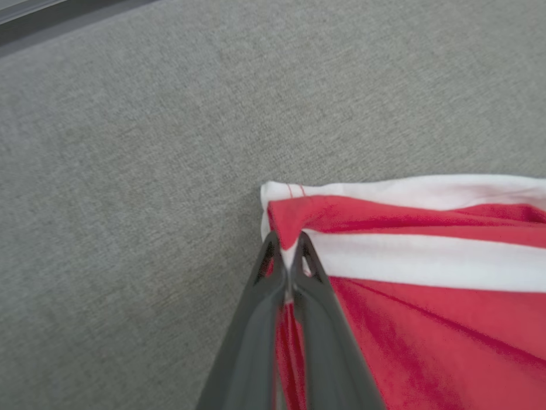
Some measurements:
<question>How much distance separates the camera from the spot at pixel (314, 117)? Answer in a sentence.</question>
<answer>Judging by eye, the spot at pixel (314, 117) is 0.132 m from the camera.</answer>
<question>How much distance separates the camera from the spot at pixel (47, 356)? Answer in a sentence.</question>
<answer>Judging by eye, the spot at pixel (47, 356) is 0.101 m from the camera.</answer>
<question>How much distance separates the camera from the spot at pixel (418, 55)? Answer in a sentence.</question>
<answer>Judging by eye, the spot at pixel (418, 55) is 0.150 m from the camera.</answer>
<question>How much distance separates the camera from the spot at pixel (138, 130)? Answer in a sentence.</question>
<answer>Judging by eye, the spot at pixel (138, 130) is 0.118 m from the camera.</answer>
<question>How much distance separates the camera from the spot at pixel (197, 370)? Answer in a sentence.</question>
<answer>Judging by eye, the spot at pixel (197, 370) is 0.110 m from the camera.</answer>
